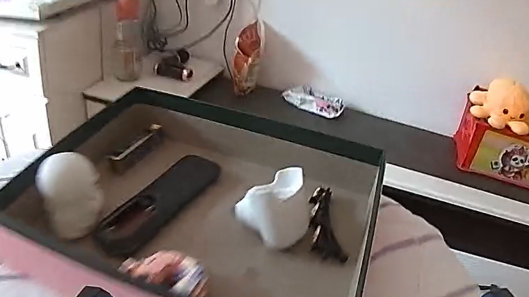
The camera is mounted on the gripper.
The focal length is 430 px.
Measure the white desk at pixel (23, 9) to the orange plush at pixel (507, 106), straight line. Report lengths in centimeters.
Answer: Roughly 129.0 centimeters.
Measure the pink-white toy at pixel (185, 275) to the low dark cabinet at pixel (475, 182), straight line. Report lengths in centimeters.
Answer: Roughly 101.6 centimeters.
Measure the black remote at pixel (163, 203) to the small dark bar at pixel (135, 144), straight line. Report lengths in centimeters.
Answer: Roughly 9.3 centimeters.
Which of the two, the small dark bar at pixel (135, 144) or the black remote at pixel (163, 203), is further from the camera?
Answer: The small dark bar, by depth.
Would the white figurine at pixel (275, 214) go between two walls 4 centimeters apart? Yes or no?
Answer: no
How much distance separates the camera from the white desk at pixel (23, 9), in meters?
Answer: It's roughly 0.870 meters from the lens.
